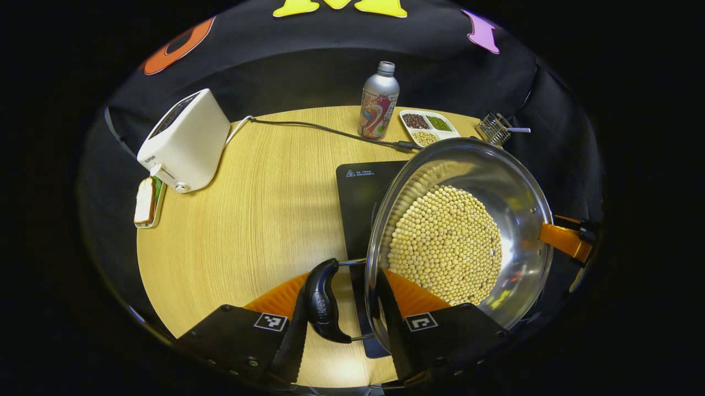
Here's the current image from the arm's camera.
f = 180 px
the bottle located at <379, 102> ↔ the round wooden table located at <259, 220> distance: 29 cm
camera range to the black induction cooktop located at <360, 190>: 23 cm
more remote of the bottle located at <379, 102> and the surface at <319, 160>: the surface at <319, 160>
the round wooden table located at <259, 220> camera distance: 25 cm
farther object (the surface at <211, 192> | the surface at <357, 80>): the surface at <357, 80>
